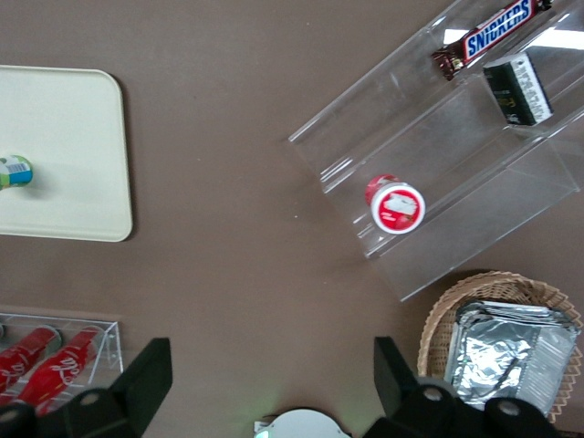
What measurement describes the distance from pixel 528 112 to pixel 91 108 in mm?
583

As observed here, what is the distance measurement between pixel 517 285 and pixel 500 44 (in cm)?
35.3

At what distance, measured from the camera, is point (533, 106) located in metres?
0.37

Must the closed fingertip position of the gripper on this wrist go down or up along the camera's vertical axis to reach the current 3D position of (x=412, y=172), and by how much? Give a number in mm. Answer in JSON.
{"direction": "up", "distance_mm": 115}

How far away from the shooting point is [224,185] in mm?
553

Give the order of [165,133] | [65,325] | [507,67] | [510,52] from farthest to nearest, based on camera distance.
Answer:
[65,325]
[165,133]
[510,52]
[507,67]

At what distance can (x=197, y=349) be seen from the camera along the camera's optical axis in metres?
0.64

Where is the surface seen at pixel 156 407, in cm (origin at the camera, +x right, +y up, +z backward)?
(-4.9, -6.6, -12.1)

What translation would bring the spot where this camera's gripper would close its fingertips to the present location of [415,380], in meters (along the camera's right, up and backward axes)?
(0.046, 0.005, 0.050)

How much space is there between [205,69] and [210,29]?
5.4cm

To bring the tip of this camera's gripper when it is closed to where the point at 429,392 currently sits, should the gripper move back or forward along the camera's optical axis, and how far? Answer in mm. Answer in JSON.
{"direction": "back", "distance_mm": 60}

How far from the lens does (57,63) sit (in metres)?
0.52

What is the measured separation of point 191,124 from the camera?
0.53 metres

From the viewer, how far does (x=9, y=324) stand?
0.65m

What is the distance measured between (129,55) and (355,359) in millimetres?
613

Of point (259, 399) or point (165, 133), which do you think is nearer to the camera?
point (165, 133)

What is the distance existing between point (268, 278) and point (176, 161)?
24.1 centimetres

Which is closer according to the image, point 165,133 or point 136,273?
point 165,133

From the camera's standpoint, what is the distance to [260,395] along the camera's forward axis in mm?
662

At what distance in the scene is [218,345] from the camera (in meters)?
0.64

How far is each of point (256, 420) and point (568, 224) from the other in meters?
0.64

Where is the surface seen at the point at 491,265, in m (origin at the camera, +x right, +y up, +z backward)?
(0.314, -0.073, -0.563)

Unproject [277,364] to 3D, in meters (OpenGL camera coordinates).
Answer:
(-0.034, -0.265, -0.640)

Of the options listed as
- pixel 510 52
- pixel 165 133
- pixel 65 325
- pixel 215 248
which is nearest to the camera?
pixel 510 52

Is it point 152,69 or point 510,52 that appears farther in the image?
point 152,69

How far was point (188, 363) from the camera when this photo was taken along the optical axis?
2.136ft

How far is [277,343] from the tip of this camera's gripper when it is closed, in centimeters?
50.3
